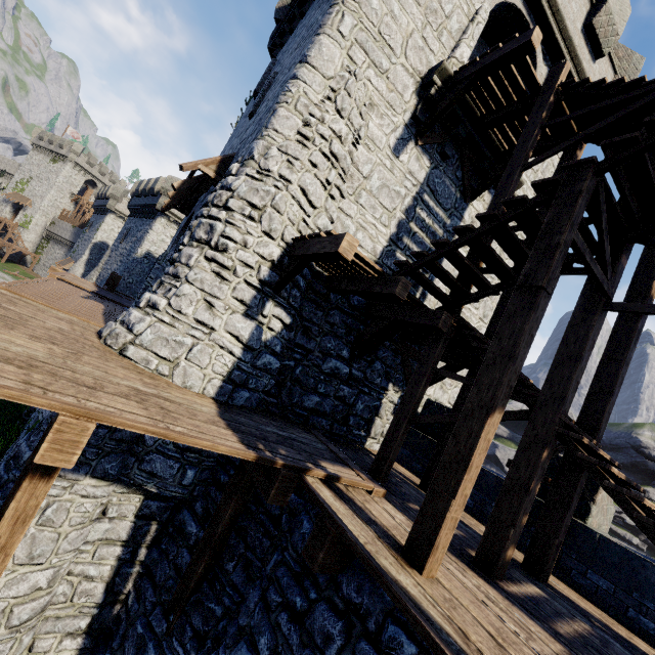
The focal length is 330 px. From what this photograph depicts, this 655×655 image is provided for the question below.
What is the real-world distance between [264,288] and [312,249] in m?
1.37

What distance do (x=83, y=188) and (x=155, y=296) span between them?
8044 cm

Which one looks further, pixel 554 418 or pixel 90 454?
pixel 90 454

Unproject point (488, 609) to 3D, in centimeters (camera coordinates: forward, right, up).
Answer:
(342, 168, -294)

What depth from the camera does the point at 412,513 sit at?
17.5 feet

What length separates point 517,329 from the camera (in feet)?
12.4

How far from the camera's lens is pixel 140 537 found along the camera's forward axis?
5.68 m

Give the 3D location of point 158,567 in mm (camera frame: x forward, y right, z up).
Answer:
(5523, -2857, -4048)

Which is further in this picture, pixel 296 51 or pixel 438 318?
pixel 296 51

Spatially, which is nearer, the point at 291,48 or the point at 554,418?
the point at 554,418

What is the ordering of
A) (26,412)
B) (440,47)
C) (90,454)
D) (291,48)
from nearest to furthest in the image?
(90,454) < (440,47) < (291,48) < (26,412)

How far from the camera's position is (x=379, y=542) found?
146 inches

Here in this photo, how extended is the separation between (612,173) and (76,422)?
6.54 m

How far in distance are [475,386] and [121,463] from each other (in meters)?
5.54

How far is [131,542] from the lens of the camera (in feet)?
18.5

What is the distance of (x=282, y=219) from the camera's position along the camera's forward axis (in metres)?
6.52

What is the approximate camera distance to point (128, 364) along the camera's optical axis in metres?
5.50

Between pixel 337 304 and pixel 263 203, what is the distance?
282cm

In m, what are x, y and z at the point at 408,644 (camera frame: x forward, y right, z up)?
(3.09, 0.77, -2.99)

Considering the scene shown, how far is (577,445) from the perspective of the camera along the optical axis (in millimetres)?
4312

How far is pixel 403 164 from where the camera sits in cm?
851

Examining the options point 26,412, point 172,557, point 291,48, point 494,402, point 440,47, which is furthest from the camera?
point 26,412

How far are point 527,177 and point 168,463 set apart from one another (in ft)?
44.2
